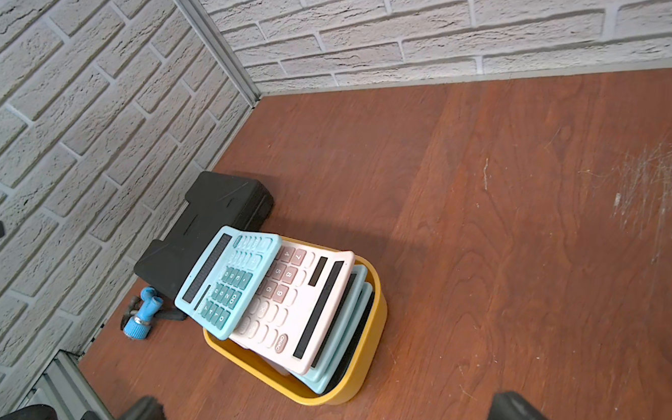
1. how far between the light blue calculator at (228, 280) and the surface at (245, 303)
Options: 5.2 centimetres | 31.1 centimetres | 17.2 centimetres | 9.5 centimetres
5.2 centimetres
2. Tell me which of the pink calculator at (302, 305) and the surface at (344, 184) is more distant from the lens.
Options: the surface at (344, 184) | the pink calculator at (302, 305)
the surface at (344, 184)
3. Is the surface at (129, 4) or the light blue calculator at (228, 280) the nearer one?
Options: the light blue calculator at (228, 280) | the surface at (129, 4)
the light blue calculator at (228, 280)
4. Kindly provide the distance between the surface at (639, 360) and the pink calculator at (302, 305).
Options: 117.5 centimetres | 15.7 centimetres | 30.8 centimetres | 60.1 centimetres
30.8 centimetres
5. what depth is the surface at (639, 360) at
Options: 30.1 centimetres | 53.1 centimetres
30.1 centimetres
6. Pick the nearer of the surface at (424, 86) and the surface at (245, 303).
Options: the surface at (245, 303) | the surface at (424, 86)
the surface at (245, 303)
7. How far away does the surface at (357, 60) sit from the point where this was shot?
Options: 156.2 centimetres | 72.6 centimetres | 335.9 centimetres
72.6 centimetres
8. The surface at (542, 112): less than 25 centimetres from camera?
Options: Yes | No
No
